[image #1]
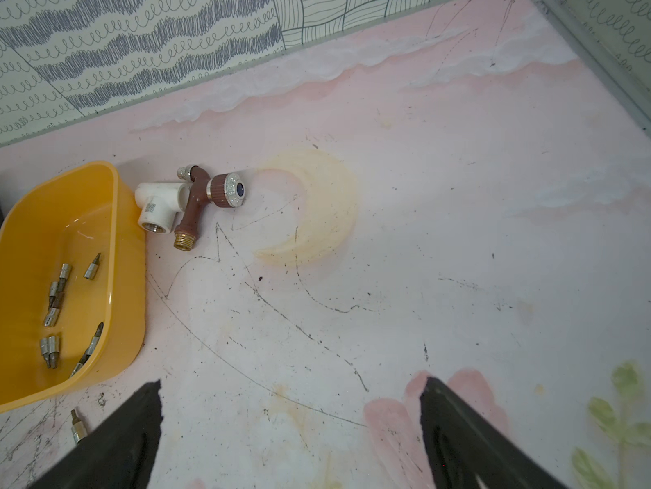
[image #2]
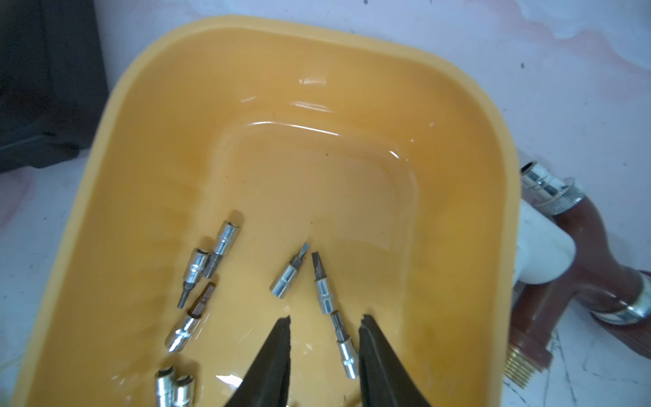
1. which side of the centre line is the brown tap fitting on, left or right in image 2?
Right.
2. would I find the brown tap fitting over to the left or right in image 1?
Left.
